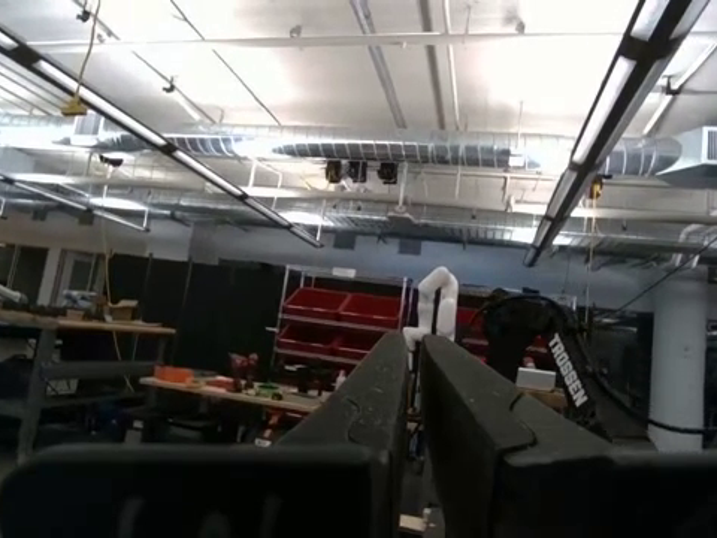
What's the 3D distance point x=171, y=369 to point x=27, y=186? approximately 10.5 ft
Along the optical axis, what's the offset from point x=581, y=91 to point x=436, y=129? approximately 2.1 ft
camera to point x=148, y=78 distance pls approximately 11.7 ft
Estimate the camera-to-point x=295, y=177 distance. approximately 15.6 ft
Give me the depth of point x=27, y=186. approximately 16.6 ft
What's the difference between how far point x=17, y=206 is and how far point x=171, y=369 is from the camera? approximately 6.3 ft
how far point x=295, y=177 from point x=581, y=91 approximately 8.8 ft
